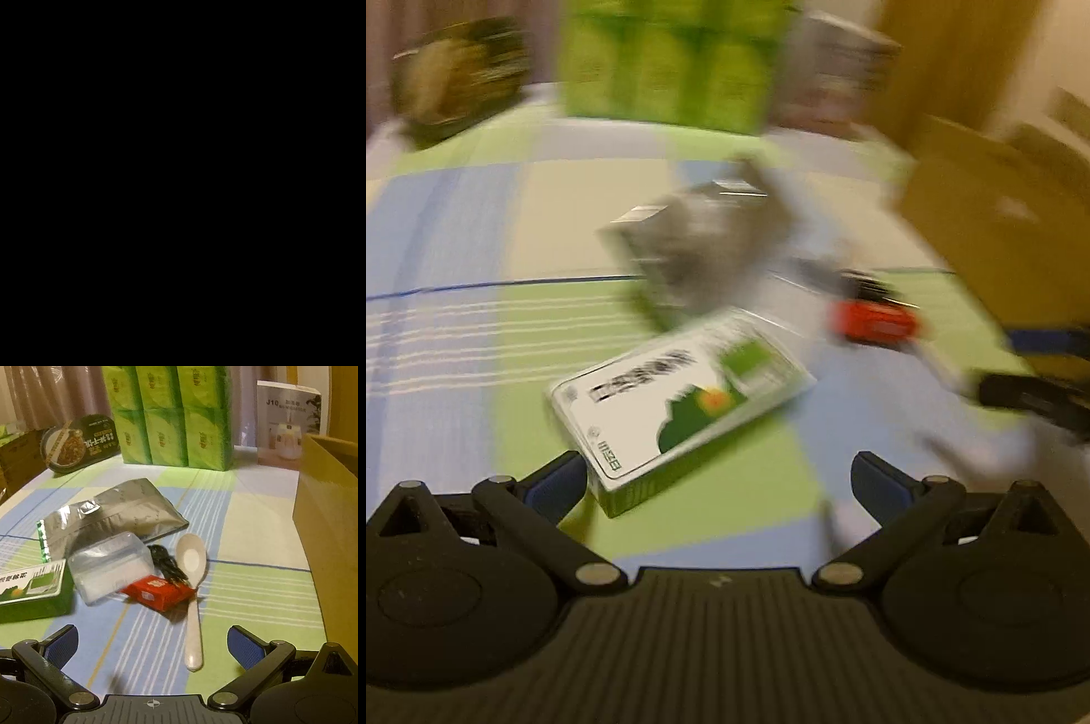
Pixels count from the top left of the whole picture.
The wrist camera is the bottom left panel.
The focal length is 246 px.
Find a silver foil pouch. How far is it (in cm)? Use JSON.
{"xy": [114, 513], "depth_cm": 28.0}
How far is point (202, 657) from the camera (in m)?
0.187
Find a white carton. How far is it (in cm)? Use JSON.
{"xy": [288, 423], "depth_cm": 35.9}
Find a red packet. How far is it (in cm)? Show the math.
Location: (158, 593)
Edge pixels: (154, 610), (160, 577)
Size in pixels = sqrt((160 - 154)**2 + (610 - 577)**2) = 34 px
Physical size ~ 3.1 cm
Depth = focal length * physical size / size in pixels = 246 * 3.1 / 34 = 22.4 cm
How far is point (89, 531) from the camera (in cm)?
27.5
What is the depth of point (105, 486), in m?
0.453
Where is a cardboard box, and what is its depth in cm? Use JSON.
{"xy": [356, 545], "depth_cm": 12.7}
